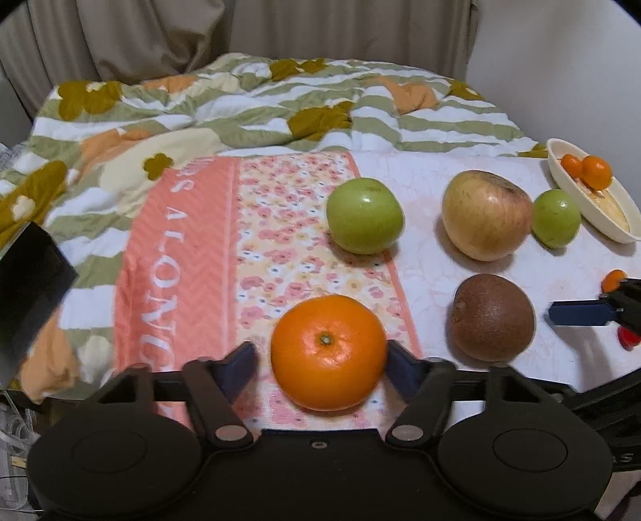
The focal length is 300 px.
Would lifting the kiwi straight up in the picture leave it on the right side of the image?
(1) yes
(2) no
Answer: (1) yes
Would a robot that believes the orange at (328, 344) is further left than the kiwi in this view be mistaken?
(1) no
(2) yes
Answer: (1) no
